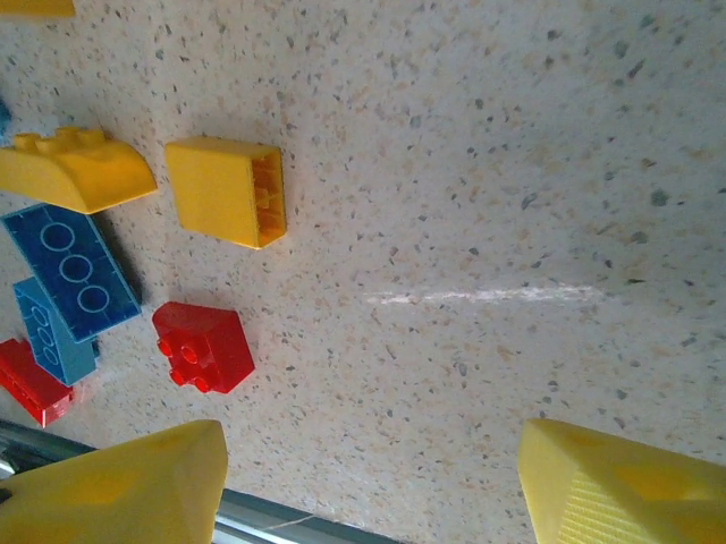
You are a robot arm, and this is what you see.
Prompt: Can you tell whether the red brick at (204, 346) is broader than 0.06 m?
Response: No.

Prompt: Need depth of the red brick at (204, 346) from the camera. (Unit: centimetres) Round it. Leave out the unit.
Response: 19

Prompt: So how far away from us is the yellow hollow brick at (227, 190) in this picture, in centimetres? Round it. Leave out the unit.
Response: 14

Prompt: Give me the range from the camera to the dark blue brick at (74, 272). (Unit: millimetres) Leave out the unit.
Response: 206

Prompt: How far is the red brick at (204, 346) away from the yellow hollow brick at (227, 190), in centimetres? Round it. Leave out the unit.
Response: 7

